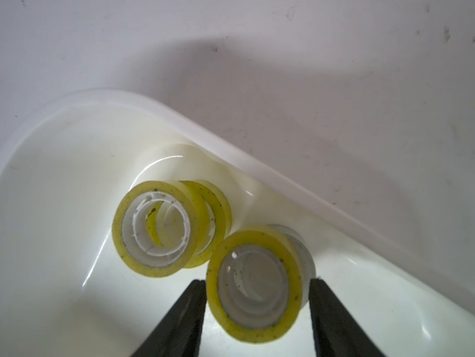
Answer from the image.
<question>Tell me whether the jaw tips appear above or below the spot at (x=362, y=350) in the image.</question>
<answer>The jaw tips appear above the spot at (x=362, y=350) in the image.</answer>
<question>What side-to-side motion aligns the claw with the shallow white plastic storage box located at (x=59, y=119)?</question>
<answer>76 millimeters left, more or less.</answer>
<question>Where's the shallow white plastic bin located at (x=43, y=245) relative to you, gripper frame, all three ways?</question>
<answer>It's 112 millimeters left, 8 millimeters up and 16 millimeters forward.</answer>
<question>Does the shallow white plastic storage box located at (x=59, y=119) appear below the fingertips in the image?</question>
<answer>No.</answer>
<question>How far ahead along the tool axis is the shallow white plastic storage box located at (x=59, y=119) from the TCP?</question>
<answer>Looks like 15 millimeters.</answer>
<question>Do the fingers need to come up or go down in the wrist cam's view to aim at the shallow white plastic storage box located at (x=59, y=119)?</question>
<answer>That's a move up.</answer>
